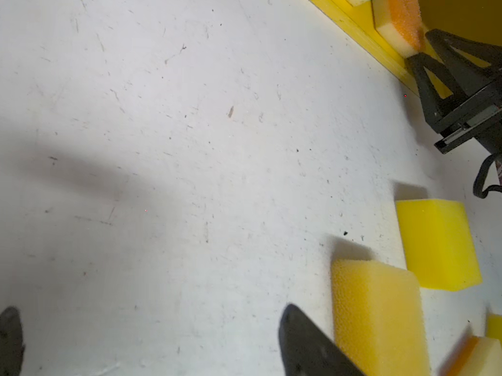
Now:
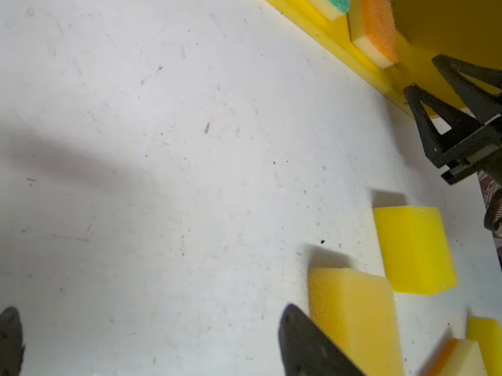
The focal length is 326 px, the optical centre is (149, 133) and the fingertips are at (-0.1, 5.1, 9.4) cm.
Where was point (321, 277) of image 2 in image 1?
[345, 269]
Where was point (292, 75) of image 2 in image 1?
[315, 60]
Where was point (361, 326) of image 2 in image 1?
[387, 320]
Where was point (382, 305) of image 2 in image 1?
[408, 299]
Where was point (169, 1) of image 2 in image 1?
out of view
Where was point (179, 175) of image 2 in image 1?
[203, 160]
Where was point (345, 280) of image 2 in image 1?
[370, 273]
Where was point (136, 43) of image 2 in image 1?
[159, 21]
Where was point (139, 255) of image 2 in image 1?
[163, 241]
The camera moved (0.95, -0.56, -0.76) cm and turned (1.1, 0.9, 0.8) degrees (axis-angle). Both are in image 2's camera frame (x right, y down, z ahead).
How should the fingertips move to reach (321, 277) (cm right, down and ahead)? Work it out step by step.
In image 1: (345, 269)
Lens distortion: small
Without the rotation = (345, 269) rotated by (-1.1, -0.9, -0.8) degrees = (342, 272)
Disparity in x = 342 - 321 = 21 px
Pixels from centre = 342 - 149 = 193 px
Depth = (focal length · move right - pixels from centre · move ahead) / disparity = (326 · 0.95 - 193 · (-0.76)) / 21 = (309.7 - (-146.68)) / 21 = 456.38 / 21 = 21.7 cm
Right of the camera ≈ 11.4 cm
Down from the camera ≈ 9.0 cm
Offset = (right, down, depth) - fingertips = (11.4, 9.0, 21.7) - (-0.1, 5.1, 9.4) = (11.5, 3.9, 12.3) cm
Is that point where the fingertips would close? no
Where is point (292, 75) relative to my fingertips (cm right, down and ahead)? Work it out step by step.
In image 1: (315, 60)
Lens distortion: small
Without the rotation = (315, 60) rotated by (-1.1, -0.9, -0.8) degrees = (307, 65)
Disparity in x = 307 - 292 = 15 px
Pixels from centre = 307 - 149 = 158 px
Depth = (focal length · move right - pixels from centre · move ahead) / disparity = (326 · 0.95 - 158 · (-0.76)) / 15 = (309.7 - (-120.08)) / 15 = 429.78 / 15 = 28.7 cm
Right of the camera ≈ 12.6 cm
Down from the camera ≈ -4.8 cm
Offset = (right, down, depth) - fingertips = (12.6, -4.8, 28.7) - (-0.1, 5.1, 9.4) = (12.7, -9.9, 19.3) cm
Is that point where the fingertips would close? no
